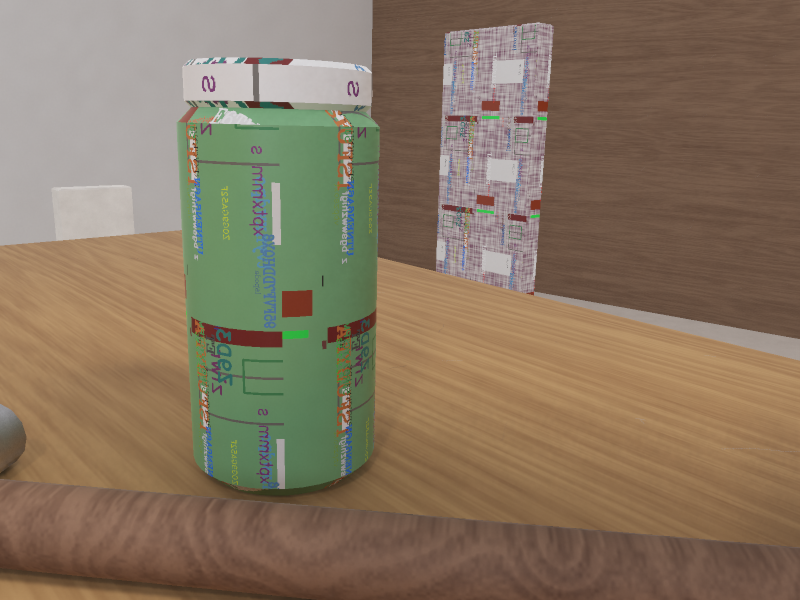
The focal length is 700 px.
depth at the jar at column 280, row 269	9.0 inches.
pixel column 559, row 520 camera range	9.6 inches.
camera depth of pixel column 209, row 551	7.5 inches.
line length the jar at column 280, row 269 to pixel column 103, row 579	4.2 inches.
depth at pixel column 675, row 121	111.9 inches.
range offset pixel column 209, row 314 behind pixel column 517, row 574	2.2 inches.
line length pixel column 675, row 121 to pixel column 95, row 64	88.2 inches.
distance from camera to pixel column 103, row 579	8.1 inches.
